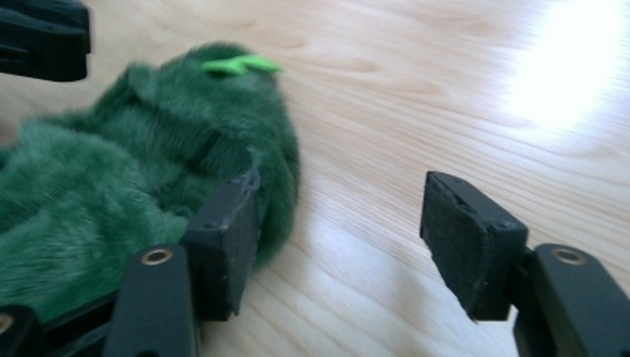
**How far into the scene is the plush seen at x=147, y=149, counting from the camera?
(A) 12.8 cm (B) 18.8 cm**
A

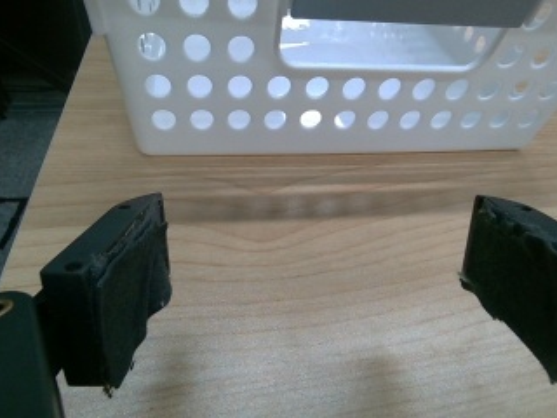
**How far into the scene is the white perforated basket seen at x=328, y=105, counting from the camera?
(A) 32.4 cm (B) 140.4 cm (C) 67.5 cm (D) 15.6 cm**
D

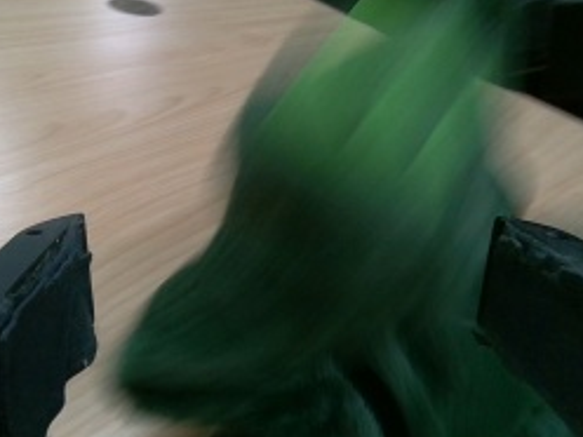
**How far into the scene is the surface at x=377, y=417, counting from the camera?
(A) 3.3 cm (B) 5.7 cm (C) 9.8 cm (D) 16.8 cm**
D

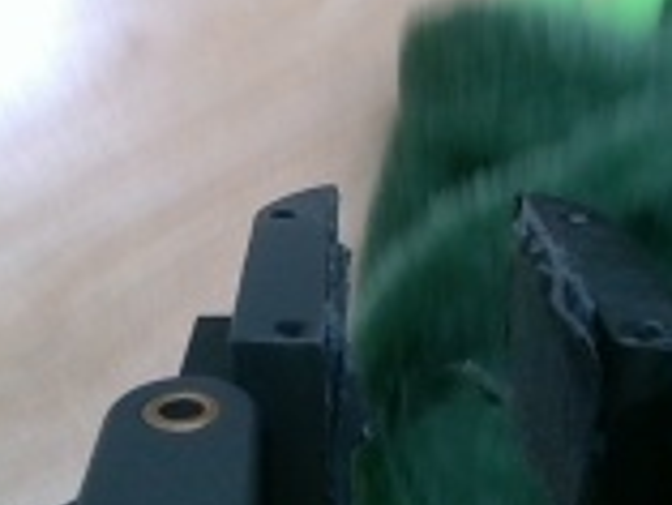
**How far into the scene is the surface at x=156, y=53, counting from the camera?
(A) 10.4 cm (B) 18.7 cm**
B

